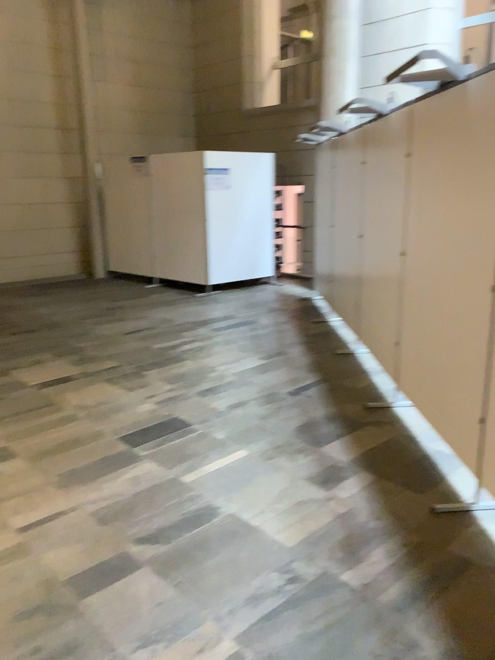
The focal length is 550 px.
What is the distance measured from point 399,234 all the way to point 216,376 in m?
1.81

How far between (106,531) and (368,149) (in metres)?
3.24

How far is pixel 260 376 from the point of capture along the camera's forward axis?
14.4 feet

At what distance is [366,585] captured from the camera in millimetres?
2104

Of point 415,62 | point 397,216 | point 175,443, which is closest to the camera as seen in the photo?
point 415,62

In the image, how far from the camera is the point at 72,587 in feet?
6.90

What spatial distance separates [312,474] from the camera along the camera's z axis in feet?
9.52

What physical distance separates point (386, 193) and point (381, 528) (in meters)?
2.21

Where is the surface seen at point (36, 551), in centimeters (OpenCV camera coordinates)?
(-90, 94, 232)

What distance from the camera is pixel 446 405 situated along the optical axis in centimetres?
284

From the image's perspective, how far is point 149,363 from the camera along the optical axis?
15.4 feet

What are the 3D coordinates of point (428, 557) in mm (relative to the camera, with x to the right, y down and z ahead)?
(739, 942, 2258)

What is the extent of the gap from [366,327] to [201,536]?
2588mm

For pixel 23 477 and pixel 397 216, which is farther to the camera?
pixel 397 216

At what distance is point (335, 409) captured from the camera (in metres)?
3.75

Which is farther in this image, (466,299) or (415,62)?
(466,299)

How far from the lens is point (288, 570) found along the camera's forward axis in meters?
2.20

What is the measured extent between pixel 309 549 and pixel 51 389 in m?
2.57

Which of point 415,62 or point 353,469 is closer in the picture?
point 415,62

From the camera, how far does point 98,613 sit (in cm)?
198

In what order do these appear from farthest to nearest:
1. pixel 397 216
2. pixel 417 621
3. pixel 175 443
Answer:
pixel 397 216 > pixel 175 443 > pixel 417 621

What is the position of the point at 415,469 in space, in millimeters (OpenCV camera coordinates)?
(894, 758, 2943)

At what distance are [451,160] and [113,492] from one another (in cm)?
233
